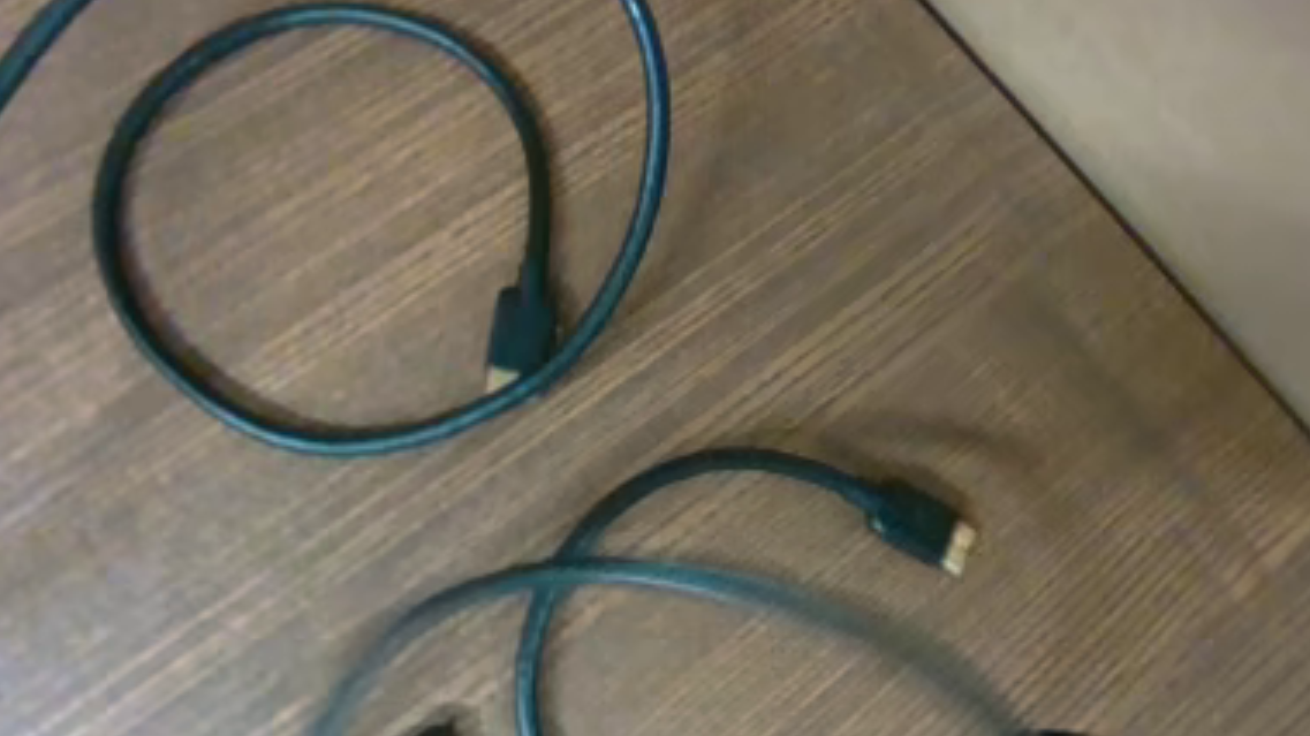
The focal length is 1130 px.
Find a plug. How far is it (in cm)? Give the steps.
Position in the image: (921, 526)
Edge pixels: (880, 506), (970, 550)
Size in the image = √((970 - 880)² + (550 - 506)²) = 100 px
Physical size ≈ 2.6 cm
Depth = focal length × physical size / size in the image = 1130 × 2.6 / 100 = 29.4 cm
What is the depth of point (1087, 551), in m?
0.288
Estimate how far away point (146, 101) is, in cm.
28.3
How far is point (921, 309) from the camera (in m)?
0.298
